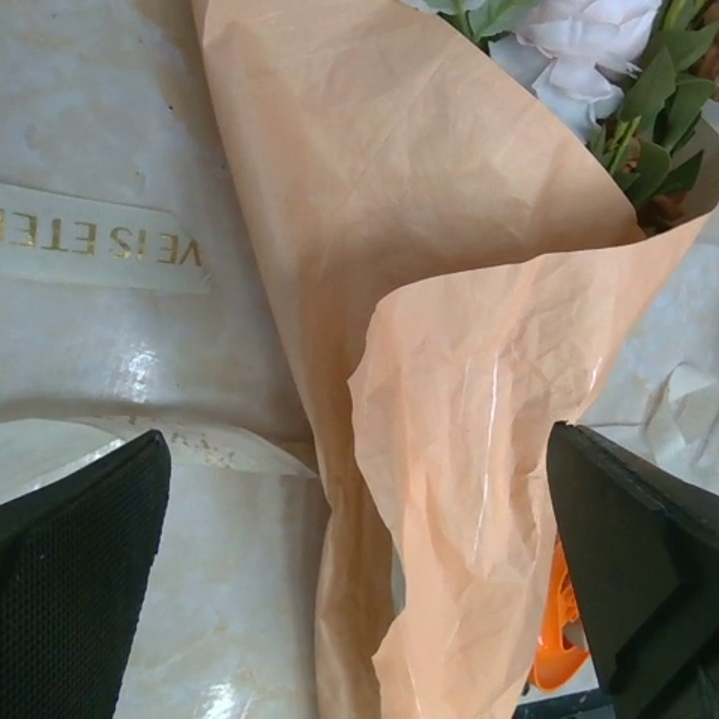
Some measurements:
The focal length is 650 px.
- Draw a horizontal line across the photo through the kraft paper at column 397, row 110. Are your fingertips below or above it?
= below
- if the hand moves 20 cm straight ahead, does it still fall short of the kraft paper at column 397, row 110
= no
